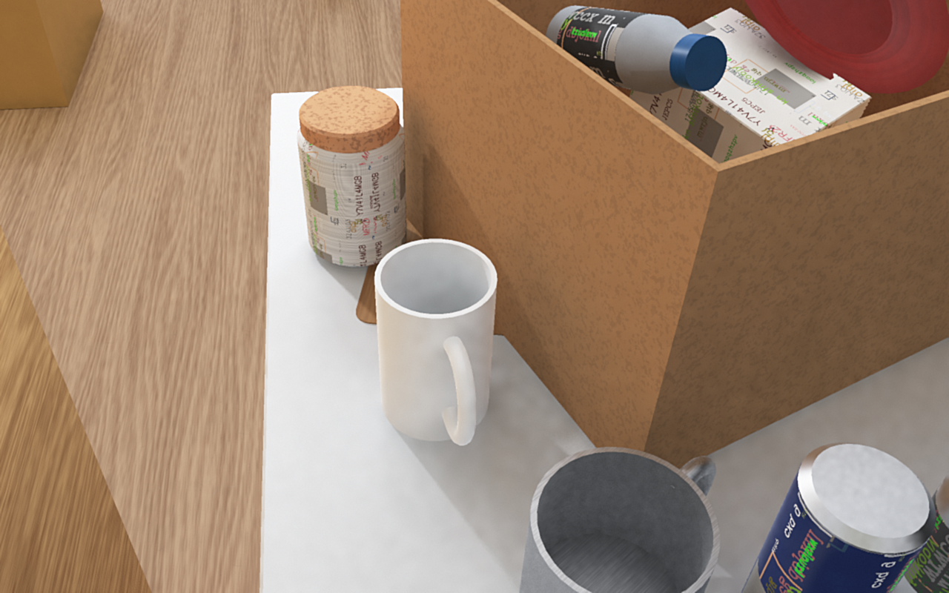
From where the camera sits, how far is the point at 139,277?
2.025 meters

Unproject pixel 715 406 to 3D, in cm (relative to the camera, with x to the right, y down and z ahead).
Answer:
(13.6, 6.2, 48.5)

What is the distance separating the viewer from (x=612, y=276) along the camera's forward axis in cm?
44.6

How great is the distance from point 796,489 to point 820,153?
0.147 m

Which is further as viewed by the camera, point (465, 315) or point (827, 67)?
point (827, 67)

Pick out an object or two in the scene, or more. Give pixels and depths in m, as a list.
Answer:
- bottle (639, 49): 0.492 m
- mug (435, 338): 0.464 m

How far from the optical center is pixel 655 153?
0.384 metres

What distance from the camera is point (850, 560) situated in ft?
1.093

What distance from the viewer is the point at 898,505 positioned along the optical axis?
33.7 centimetres

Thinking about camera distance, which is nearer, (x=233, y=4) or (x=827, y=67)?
(x=827, y=67)

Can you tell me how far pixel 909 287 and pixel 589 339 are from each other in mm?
202

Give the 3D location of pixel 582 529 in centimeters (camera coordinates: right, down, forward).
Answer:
(5.9, 12.7, 46.9)

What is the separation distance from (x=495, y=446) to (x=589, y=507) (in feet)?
0.274

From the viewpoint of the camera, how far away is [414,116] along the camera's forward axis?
0.610m

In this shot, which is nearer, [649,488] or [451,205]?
[649,488]

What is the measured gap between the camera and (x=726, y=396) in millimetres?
484

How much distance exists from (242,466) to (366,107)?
1194 millimetres

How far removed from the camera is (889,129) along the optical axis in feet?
1.307
